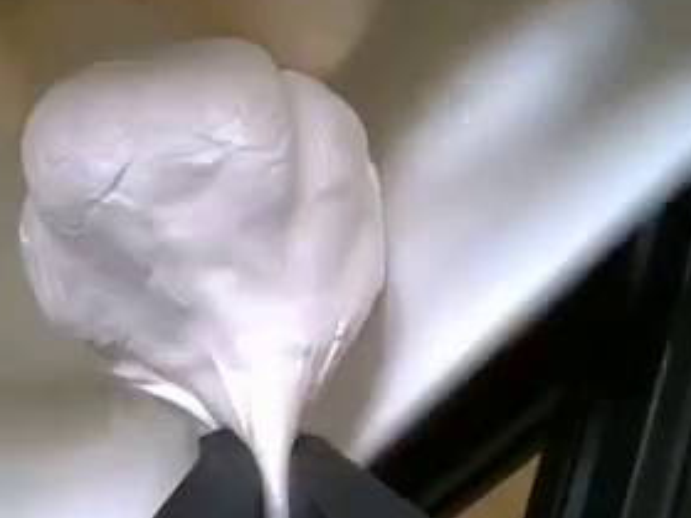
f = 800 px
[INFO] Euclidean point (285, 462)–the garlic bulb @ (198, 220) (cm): 3.2
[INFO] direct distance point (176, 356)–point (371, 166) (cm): 4.0
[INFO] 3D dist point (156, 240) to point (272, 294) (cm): 1.7
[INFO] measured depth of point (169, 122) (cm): 9.8
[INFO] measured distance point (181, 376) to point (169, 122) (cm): 3.3
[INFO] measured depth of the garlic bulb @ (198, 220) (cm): 10.0
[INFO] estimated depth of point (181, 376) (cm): 10.3
